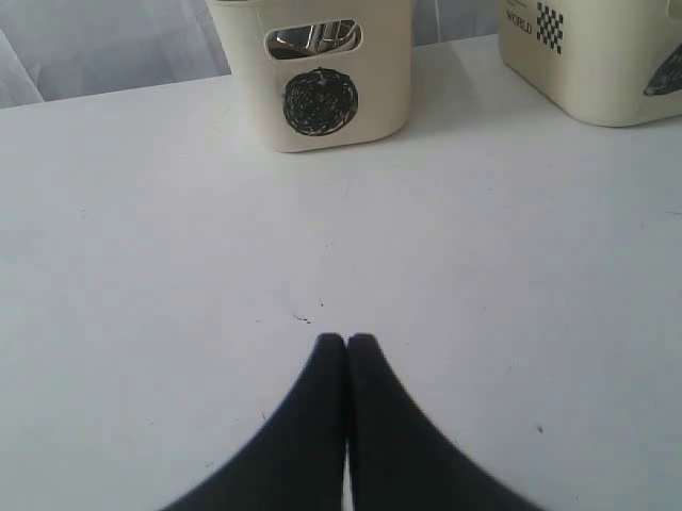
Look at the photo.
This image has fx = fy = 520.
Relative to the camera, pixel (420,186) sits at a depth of 43.6 cm.
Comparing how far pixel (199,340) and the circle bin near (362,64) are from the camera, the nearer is pixel (199,340).
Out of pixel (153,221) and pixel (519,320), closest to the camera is pixel (519,320).
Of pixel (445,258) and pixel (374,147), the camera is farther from pixel (374,147).
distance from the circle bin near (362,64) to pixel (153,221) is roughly 22.2 cm
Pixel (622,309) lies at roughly 30.4 cm from the camera.
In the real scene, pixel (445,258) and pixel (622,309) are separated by 10.9 cm, point to point.
